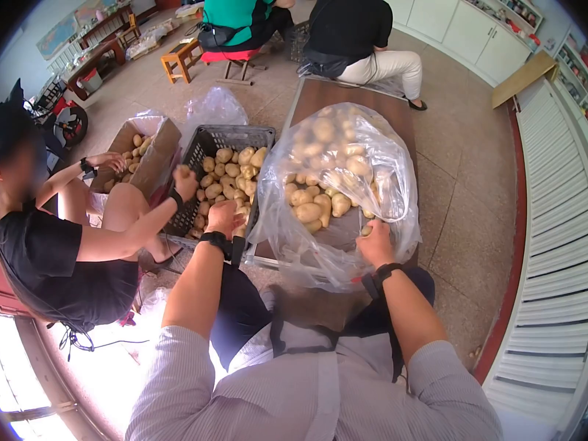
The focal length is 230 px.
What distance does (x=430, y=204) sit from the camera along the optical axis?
41.82 inches

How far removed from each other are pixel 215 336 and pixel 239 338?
0.191 feet

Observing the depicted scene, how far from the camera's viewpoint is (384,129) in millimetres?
779

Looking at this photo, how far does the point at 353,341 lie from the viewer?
453 millimetres

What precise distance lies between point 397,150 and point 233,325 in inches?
25.34

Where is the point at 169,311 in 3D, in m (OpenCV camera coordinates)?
(-0.216, 0.153, 0.324)

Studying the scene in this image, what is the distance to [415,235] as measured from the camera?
0.634 metres

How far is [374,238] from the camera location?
1.844ft

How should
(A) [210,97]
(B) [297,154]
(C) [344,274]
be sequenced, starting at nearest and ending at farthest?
(C) [344,274] < (B) [297,154] < (A) [210,97]

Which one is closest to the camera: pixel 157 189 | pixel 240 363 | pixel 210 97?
pixel 240 363

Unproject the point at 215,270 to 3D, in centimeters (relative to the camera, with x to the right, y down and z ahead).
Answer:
(-15.7, 9.8, 42.6)

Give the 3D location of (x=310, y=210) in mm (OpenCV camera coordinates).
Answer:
(46, -28, 643)

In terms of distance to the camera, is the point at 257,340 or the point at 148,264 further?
the point at 148,264

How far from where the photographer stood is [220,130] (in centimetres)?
84.8

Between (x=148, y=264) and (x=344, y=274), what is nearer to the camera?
(x=344, y=274)

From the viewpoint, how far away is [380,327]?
0.666 m

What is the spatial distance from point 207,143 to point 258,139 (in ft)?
0.802

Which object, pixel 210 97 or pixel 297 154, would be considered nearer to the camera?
pixel 297 154

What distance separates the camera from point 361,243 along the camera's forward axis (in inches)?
22.59

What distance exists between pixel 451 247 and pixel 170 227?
1.311 m

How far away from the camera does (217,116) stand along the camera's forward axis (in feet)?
3.538

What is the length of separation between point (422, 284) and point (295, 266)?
1.180 feet

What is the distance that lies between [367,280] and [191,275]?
40.1 centimetres
